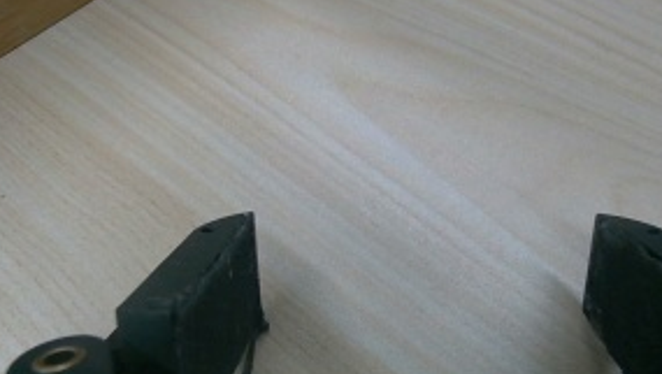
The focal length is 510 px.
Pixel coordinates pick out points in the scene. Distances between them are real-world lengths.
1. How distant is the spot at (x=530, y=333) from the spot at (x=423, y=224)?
33 mm
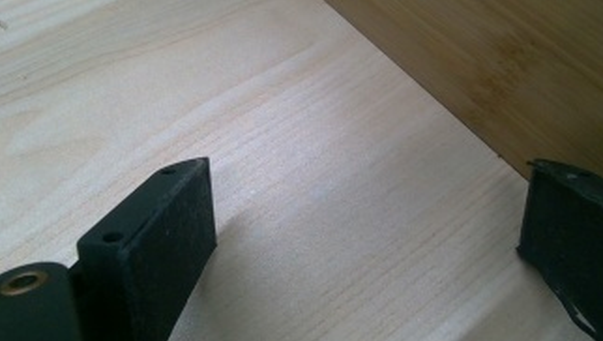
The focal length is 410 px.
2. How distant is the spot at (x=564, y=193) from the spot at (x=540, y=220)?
12 mm
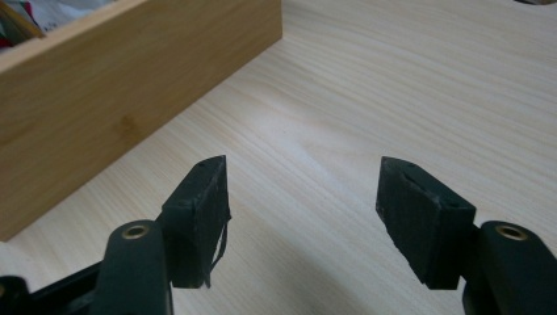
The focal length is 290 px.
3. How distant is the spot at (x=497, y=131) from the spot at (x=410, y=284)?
115 mm
